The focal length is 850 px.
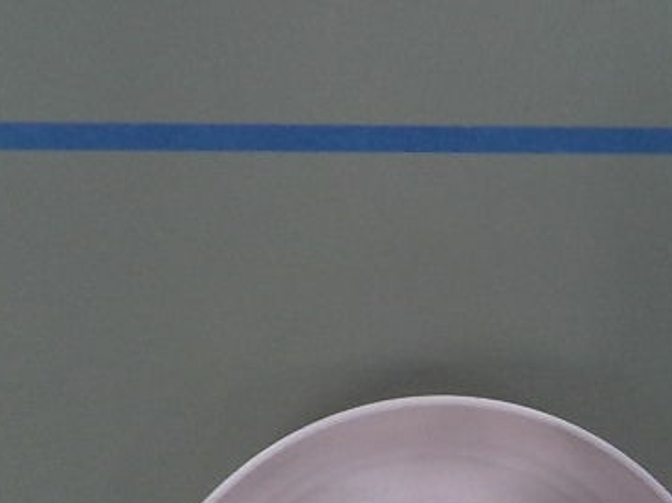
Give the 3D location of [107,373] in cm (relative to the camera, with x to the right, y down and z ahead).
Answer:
(-7.8, 4.2, 29.4)

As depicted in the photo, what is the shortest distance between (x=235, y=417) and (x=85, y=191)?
0.310 feet

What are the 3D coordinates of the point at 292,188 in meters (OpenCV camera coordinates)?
(-0.015, -0.022, 0.305)

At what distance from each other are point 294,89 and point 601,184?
11.5 cm

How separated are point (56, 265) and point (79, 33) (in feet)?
0.272

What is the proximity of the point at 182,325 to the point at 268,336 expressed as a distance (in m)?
0.030

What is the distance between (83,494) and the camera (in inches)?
11.30

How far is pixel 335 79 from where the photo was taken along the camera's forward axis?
312 mm

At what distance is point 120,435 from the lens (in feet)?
0.953

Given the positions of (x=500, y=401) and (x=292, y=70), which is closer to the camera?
(x=500, y=401)

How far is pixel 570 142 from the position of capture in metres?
0.307

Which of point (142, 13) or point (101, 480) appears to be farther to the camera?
point (142, 13)

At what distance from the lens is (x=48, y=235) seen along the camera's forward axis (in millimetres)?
303

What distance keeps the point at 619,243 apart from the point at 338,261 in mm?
100

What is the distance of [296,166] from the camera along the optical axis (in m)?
0.306

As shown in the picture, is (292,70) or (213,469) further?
(292,70)

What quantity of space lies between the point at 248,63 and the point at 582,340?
154 millimetres

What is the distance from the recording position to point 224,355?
0.968ft

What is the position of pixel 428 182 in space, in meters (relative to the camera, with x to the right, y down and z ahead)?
(0.033, -0.024, 0.305)

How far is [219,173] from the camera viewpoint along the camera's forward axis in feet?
1.005

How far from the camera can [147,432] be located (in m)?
0.291
